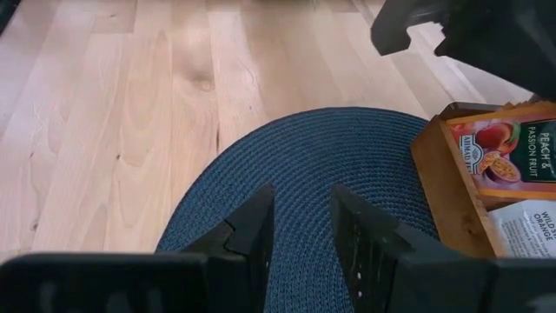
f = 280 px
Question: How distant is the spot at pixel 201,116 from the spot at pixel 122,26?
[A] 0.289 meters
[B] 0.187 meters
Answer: [B]

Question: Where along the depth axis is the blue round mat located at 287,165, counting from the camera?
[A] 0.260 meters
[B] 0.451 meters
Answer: [A]

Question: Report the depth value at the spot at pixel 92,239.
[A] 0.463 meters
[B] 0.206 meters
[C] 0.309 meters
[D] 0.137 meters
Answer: [B]

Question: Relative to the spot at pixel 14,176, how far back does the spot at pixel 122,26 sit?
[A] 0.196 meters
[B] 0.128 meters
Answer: [B]

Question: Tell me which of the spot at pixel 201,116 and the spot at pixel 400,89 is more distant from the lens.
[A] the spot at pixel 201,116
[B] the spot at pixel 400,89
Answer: [B]

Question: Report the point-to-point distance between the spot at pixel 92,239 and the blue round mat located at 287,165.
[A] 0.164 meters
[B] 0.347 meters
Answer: [A]

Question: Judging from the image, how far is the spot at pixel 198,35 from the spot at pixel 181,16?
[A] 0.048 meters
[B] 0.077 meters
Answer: [A]

